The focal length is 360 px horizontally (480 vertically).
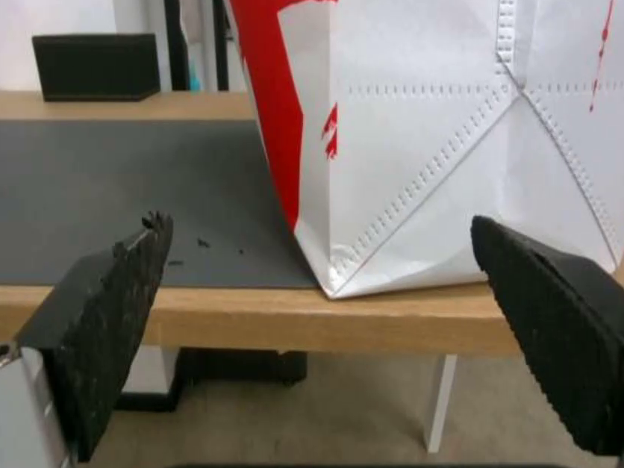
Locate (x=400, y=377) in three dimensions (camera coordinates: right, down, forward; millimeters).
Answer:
(315, 385, 1317)

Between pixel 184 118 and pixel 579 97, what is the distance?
1.865ft

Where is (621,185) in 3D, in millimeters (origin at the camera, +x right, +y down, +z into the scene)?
(204, -24, 246)

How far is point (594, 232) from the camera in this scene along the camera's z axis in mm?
254

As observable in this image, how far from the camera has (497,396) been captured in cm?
125.3

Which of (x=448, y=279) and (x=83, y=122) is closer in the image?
(x=448, y=279)

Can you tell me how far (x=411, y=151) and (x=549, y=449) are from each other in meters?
1.223

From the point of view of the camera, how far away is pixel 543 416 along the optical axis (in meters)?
1.198

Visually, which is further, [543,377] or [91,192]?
[91,192]

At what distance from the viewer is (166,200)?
369 mm

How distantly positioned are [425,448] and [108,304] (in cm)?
119.3

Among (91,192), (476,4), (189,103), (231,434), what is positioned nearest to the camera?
(476,4)

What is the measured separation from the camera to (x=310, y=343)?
0.249 meters

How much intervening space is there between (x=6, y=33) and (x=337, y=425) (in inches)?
46.48

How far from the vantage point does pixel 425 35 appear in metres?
0.203

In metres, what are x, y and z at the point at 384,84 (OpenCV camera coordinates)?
(0.041, -0.064, 0.209)

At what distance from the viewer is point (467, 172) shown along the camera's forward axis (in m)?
0.229

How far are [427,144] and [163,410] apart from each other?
3.905ft

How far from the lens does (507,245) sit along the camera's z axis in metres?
0.111

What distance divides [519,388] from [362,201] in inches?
52.14

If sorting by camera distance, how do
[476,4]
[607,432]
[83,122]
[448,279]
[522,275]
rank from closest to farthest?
1. [607,432]
2. [522,275]
3. [476,4]
4. [448,279]
5. [83,122]

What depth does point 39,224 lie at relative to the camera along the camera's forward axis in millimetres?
333

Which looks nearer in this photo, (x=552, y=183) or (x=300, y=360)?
(x=552, y=183)
